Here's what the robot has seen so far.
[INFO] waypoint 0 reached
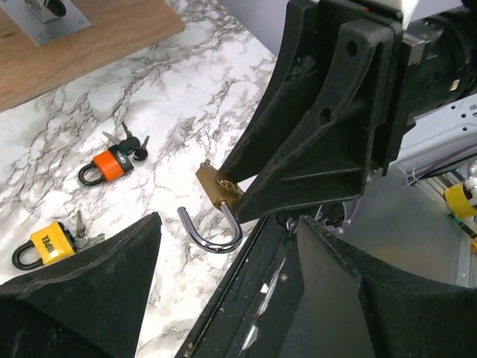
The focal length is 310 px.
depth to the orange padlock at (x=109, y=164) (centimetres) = 45.4
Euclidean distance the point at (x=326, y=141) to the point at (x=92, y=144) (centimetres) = 40.9
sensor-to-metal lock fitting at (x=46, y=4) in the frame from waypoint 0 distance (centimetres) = 46.7
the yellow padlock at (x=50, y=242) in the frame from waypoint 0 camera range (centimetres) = 38.0
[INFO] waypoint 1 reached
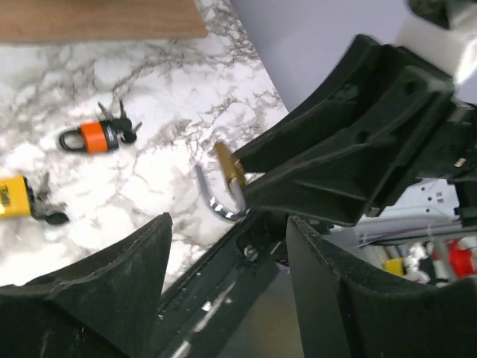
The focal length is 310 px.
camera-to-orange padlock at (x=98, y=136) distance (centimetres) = 43.6
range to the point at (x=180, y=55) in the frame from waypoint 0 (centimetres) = 61.8
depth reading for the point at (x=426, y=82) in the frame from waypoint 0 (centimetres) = 16.8
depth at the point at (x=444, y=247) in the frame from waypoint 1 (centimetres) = 125.6
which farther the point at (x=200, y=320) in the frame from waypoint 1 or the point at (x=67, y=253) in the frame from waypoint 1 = point at (x=200, y=320) in the frame from waypoint 1
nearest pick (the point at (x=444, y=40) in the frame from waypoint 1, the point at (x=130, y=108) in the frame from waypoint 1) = point at (x=444, y=40) in the frame from waypoint 1
